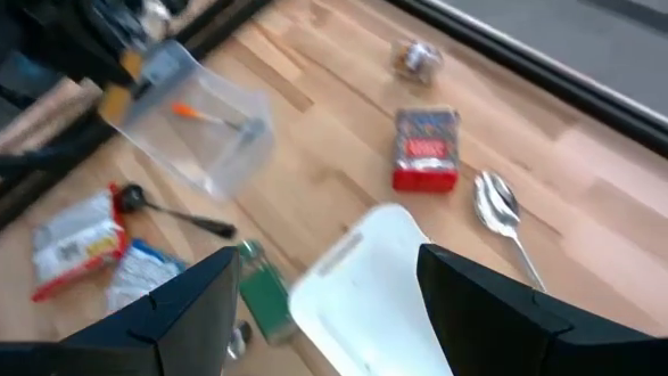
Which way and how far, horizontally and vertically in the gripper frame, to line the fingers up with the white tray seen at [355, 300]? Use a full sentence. To center the white tray seen at [355, 300] on the tool axis, the gripper moves 4.4 cm to the right and 17.4 cm down.
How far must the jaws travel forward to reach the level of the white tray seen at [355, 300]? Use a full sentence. The white tray seen at [355, 300] lies ahead of the gripper tips, along the gripper axis, by 23.0 cm.
